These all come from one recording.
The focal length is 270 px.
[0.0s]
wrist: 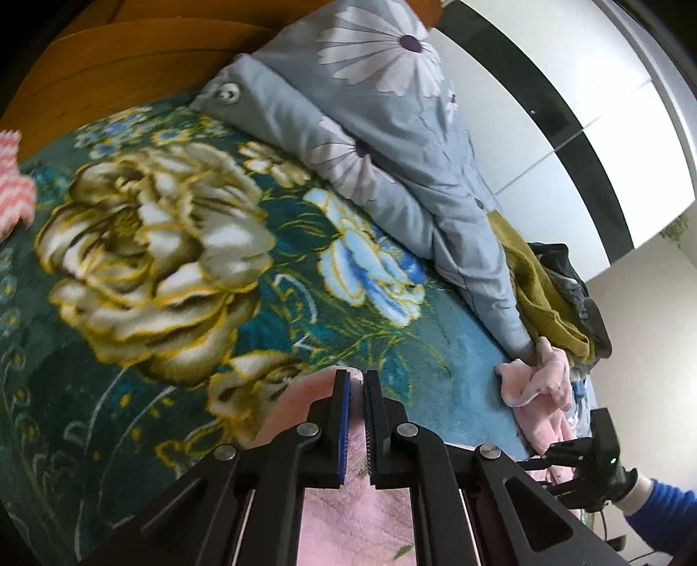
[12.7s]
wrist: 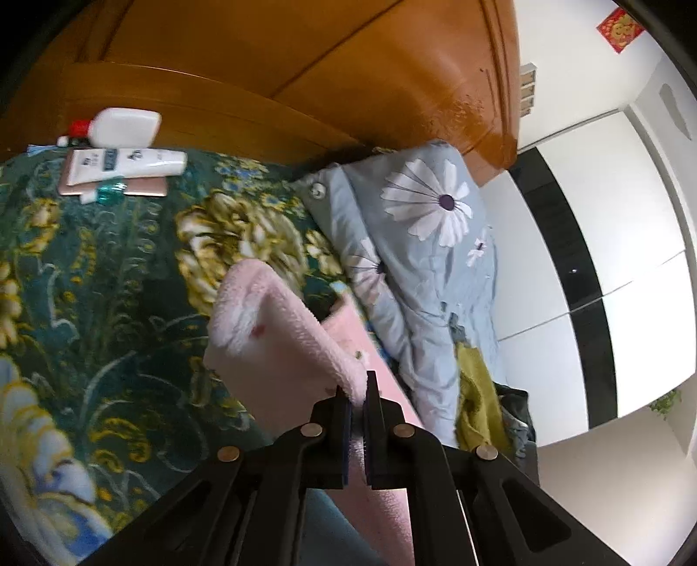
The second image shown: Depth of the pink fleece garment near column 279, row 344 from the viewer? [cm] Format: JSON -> {"answer_cm": 11.2}
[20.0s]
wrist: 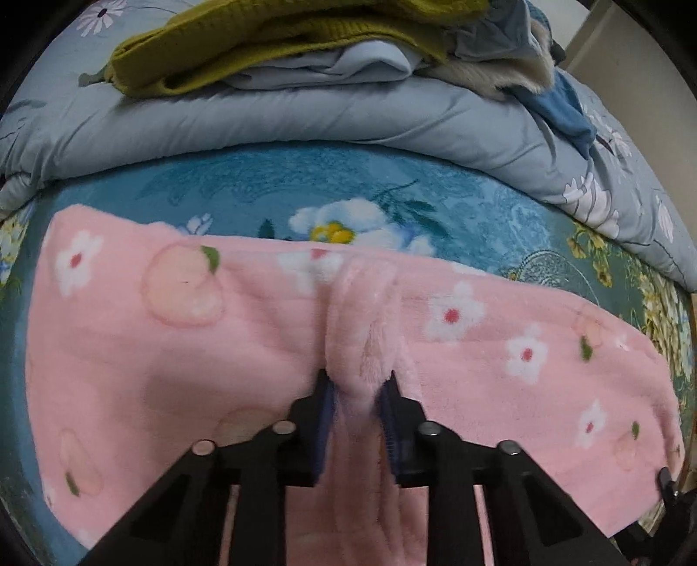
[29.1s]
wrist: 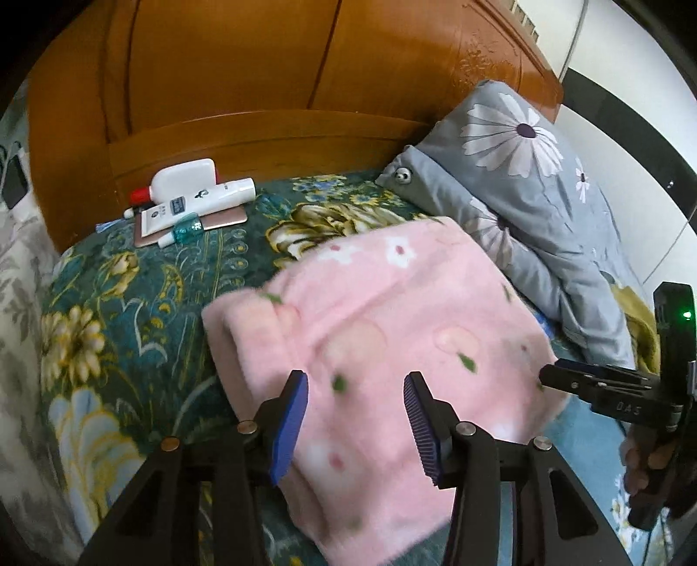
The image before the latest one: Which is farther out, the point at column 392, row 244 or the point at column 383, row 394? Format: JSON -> {"answer": "point at column 392, row 244"}
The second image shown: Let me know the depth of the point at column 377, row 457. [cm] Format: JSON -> {"answer_cm": 6.7}
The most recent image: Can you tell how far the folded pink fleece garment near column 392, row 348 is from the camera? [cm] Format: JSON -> {"answer_cm": 16.3}
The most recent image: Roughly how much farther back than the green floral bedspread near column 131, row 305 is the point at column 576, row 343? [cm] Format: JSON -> {"answer_cm": 12.6}
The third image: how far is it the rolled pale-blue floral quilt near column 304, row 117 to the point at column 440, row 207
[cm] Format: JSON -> {"answer_cm": 12.3}
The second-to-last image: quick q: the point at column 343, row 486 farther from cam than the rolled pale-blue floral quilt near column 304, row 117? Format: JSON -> {"answer": false}
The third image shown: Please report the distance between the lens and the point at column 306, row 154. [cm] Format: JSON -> {"answer_cm": 18.2}
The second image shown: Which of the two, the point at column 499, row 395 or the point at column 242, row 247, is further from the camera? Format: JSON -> {"answer": "point at column 499, row 395"}
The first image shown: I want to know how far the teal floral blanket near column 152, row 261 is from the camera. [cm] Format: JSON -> {"answer_cm": 14.3}
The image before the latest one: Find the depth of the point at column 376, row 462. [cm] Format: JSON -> {"answer_cm": 9.8}
